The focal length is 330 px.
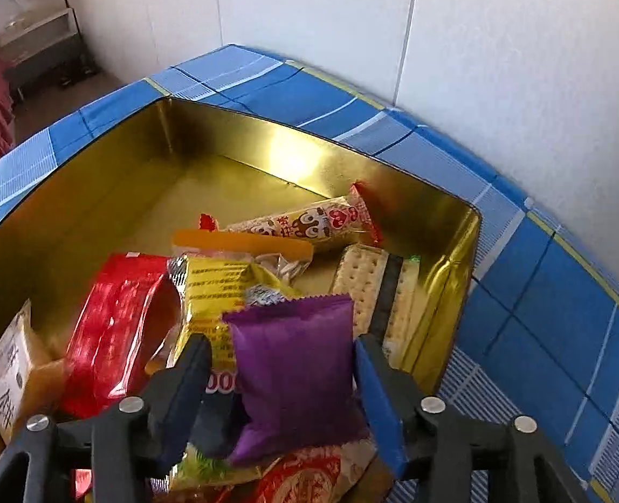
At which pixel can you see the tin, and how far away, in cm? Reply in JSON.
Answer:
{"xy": [52, 220], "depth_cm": 20.5}

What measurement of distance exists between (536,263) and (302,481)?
237mm

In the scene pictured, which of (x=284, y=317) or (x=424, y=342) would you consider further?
(x=424, y=342)

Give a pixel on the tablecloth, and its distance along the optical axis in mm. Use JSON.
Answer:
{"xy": [552, 307], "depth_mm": 205}

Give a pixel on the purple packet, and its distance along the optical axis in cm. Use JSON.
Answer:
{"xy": [297, 377], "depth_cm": 9.7}

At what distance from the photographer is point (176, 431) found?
6.9cm

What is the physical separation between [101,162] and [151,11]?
2.533 ft

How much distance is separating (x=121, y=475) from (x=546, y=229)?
334mm

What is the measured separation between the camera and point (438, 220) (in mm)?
207

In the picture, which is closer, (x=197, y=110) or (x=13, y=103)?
(x=197, y=110)

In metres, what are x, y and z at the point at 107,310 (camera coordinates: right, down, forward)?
(-0.116, 0.035, 0.164)

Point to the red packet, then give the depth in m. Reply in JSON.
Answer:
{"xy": [116, 328], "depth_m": 0.157}

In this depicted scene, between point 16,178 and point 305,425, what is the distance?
39.7 cm

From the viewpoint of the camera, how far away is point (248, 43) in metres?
0.490

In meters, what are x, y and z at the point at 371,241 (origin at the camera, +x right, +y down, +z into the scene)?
(0.040, -0.006, 0.215)

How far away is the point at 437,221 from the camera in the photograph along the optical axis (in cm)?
20.8

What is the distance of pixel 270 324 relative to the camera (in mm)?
100

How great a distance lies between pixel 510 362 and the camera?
180 millimetres

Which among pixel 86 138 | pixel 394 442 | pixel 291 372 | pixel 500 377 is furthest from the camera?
pixel 86 138

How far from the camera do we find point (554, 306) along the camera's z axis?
205 millimetres

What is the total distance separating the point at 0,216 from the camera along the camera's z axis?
228 millimetres

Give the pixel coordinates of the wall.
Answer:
(530,36)
